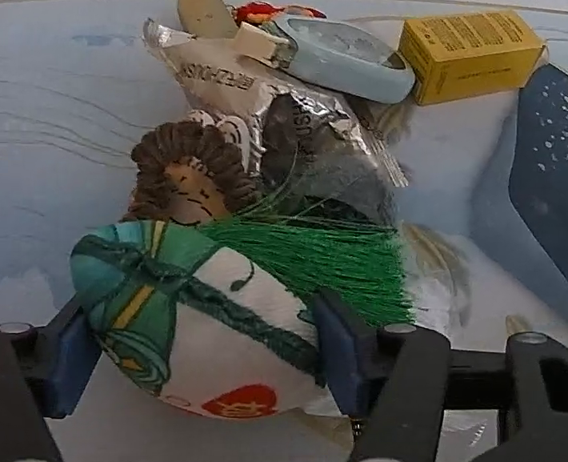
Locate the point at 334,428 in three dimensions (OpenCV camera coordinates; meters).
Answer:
(0.018, 0.067, 0.194)

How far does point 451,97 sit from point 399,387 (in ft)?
0.731

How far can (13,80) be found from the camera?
26.9 cm

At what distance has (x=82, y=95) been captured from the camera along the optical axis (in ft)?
0.875

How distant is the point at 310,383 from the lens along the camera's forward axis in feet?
0.432

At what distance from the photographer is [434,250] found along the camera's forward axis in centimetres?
23.7

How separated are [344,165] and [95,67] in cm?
14.1

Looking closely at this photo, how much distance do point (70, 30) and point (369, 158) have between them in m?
0.179

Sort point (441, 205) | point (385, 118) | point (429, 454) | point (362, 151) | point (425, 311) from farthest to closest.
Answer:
point (385, 118)
point (441, 205)
point (362, 151)
point (425, 311)
point (429, 454)

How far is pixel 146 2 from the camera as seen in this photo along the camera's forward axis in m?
0.311

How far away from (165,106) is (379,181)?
0.108 m

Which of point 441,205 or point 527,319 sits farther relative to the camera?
point 441,205

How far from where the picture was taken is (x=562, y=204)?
0.842 ft

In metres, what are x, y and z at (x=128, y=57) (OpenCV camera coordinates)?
(-0.077, -0.086, 0.284)

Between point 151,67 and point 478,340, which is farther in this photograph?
point 151,67

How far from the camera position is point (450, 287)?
0.747 feet

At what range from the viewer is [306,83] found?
0.238 meters

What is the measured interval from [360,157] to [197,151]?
0.067 meters

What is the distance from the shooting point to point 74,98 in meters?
0.265

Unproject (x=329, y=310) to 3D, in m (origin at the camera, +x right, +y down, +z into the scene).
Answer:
(0.010, 0.017, 0.129)

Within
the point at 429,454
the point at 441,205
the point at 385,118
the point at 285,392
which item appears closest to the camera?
the point at 429,454

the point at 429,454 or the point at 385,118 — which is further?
the point at 385,118

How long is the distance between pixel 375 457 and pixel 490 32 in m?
0.255
